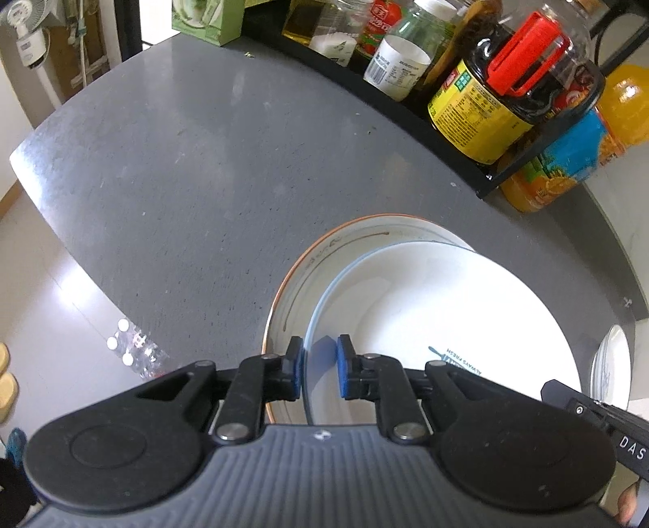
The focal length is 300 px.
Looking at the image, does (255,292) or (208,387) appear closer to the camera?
(208,387)

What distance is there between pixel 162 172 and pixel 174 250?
0.067 m

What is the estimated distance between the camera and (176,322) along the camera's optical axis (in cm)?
17.5

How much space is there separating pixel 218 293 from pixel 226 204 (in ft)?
0.218

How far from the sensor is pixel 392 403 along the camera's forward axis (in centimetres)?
7.1

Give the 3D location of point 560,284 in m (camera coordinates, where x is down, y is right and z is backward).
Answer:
(0.017, 0.315, -0.308)

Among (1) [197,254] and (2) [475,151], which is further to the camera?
(2) [475,151]

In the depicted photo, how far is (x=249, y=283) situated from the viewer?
197 millimetres

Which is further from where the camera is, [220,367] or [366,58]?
[366,58]

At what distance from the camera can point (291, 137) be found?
0.245 m

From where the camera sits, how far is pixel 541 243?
1.035 feet

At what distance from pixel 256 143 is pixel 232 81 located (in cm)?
9.2

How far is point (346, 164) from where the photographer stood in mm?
252

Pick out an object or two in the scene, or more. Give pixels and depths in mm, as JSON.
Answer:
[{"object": "grey tabletop", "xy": [183, 163], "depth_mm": 208}, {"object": "orange-rimmed plate", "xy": [325, 256], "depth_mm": 180}, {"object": "white plate", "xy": [426, 325], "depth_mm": 189}, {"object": "yellow-labelled jar", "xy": [479, 118], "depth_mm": 229}]

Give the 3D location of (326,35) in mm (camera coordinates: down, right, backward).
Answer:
(-247, 4, -247)

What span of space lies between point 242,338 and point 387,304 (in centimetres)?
9.4

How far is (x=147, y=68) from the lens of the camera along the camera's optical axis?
22.7 centimetres

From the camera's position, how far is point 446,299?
191 millimetres
